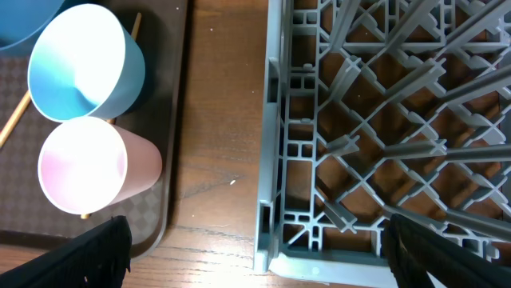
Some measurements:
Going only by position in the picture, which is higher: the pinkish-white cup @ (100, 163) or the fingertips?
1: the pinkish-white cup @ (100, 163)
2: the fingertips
1
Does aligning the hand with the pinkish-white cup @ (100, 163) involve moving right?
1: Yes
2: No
2
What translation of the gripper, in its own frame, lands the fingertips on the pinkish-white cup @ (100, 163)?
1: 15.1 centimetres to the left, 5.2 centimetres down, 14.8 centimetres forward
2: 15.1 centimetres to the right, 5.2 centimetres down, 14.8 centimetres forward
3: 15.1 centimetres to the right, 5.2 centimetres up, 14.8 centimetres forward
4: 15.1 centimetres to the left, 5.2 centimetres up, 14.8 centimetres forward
1
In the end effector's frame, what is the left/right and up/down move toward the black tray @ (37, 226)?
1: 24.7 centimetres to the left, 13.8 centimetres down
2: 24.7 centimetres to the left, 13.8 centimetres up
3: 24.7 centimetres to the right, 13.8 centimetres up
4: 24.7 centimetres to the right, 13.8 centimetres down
1
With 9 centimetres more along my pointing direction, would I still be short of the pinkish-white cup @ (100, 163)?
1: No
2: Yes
2
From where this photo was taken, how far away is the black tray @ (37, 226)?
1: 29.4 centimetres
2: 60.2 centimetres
1
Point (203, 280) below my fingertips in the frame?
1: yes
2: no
1
